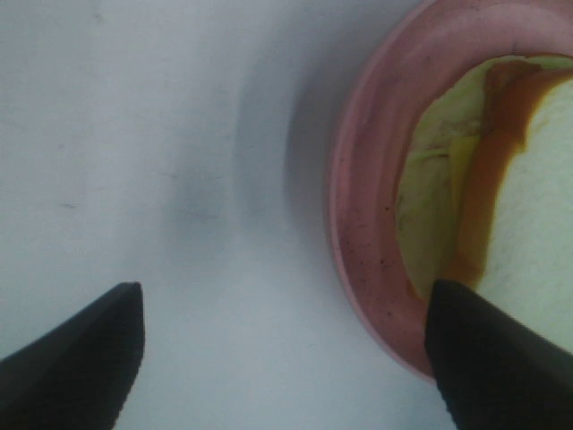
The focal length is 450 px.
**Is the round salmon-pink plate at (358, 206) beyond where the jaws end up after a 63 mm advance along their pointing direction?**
Yes.

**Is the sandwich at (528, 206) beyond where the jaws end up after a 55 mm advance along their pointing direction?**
Yes.

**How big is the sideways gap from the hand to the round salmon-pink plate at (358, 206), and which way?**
Right 3.7 cm.

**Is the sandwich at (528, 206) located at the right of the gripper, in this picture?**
Yes.

